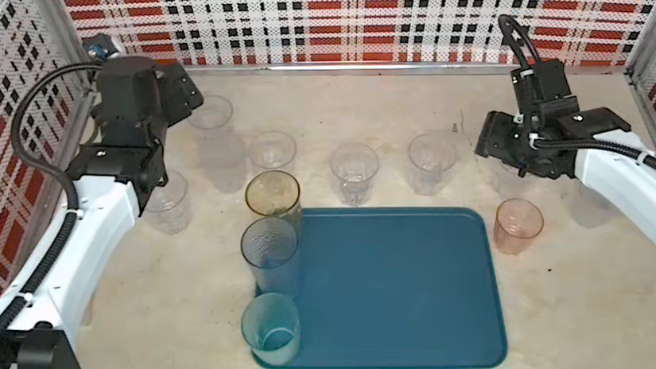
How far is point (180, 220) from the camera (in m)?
1.00
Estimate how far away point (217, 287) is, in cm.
93.1
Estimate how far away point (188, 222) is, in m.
1.01
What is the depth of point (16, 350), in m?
0.44
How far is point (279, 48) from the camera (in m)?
1.27
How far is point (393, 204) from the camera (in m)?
1.04
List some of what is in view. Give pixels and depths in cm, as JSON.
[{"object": "green textured plastic cup", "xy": [271, 325], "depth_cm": 87.1}, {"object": "blue frosted plastic cup", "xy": [270, 243], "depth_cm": 89.3}, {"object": "clear cup beside frosted", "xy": [273, 149], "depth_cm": 106.5}, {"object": "teal plastic tray", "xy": [425, 291], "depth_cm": 91.6}, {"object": "frosted clear plastic cup", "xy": [222, 152], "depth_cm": 99.2}]
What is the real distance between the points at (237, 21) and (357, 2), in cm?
25.0
